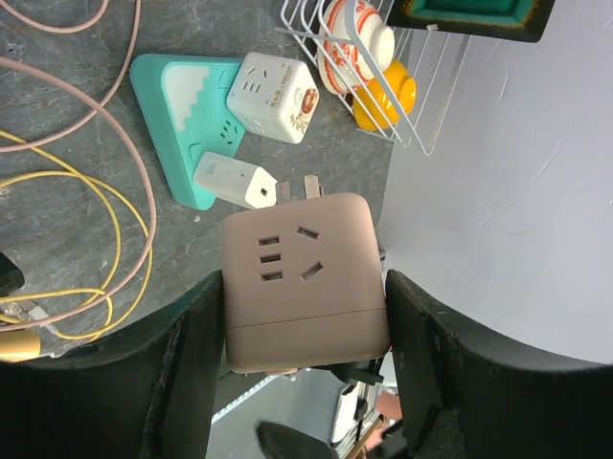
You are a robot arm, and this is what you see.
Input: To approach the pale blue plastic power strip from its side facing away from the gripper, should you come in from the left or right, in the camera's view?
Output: left
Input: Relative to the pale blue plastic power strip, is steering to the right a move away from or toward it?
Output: away from
